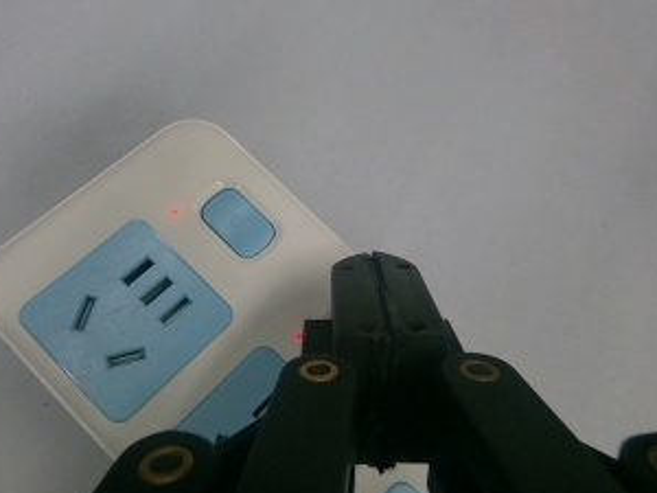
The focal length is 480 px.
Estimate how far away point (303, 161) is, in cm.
15.7
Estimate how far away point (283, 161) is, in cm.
15.6
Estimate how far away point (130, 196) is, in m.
0.11
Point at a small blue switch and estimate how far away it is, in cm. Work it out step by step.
Pixel: (237, 222)
Edge pixels: (212, 197), (263, 248)
Size in the image = √((263 - 212)² + (248 - 197)²) = 72 px
True size ≈ 1.8 cm
Depth = focal length × true size / size in the image = 480 × 1.8 / 72 = 12.0 cm
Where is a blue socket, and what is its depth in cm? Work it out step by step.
Pixel: (125, 320)
Edge pixels: (66, 371), (185, 261)
Size in the image = √((185 - 66)² + (371 - 261)²) = 162 px
True size ≈ 3.4 cm
Depth = focal length × true size / size in the image = 480 × 3.4 / 162 = 10.1 cm
